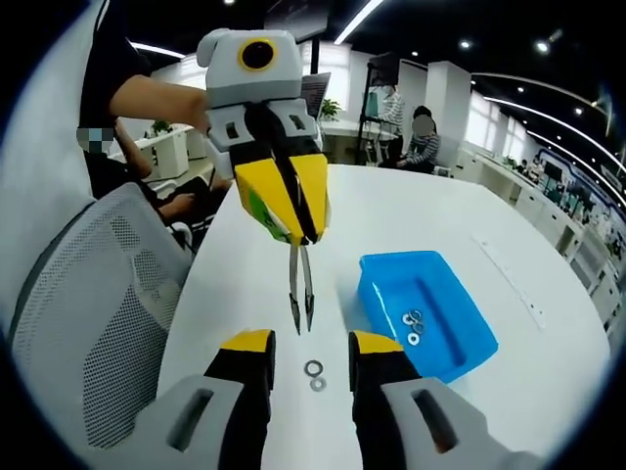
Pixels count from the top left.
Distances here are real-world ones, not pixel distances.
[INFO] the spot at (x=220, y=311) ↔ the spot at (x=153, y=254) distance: 13.3 centimeters.
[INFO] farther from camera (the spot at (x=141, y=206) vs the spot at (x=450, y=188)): The spot at (x=450, y=188).
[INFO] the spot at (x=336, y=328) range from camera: 21.6 centimeters.
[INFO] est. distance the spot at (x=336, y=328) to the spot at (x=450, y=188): 74.1 centimeters.
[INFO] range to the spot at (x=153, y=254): 22.5 centimeters.
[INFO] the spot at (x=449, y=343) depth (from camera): 18.9 centimeters.
